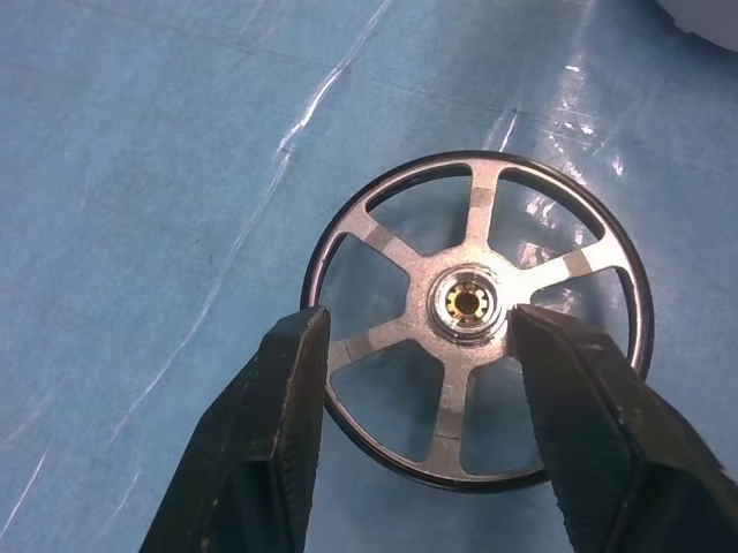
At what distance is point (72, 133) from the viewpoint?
17.1 cm

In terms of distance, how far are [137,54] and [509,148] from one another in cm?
14.6

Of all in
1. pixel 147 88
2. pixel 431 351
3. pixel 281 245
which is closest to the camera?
pixel 431 351

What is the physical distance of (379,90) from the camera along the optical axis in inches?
6.17

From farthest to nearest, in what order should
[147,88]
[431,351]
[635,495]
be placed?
1. [147,88]
2. [431,351]
3. [635,495]

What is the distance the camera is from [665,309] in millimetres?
129

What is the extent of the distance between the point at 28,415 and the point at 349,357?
0.118 meters

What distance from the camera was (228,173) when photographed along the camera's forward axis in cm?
15.8

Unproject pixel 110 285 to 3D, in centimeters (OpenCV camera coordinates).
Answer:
(-9.0, 0.1, 15.6)

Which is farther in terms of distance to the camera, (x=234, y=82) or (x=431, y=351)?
(x=234, y=82)

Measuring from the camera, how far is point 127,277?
155mm

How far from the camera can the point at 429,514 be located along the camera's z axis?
0.122 m

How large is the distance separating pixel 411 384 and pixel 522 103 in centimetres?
9.9

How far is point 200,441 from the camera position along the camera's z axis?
6.5 cm

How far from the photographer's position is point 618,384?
6.8 cm

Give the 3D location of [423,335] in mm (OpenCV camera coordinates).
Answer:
(13, 13, 109)

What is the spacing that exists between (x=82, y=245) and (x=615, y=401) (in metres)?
0.171

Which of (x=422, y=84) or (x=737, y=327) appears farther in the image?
(x=422, y=84)

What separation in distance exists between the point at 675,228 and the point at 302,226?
11.4 cm

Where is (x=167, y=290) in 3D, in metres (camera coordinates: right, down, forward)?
(-0.068, 0.003, 0.152)

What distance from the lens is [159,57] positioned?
172 mm

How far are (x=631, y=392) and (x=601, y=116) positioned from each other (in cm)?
11.0
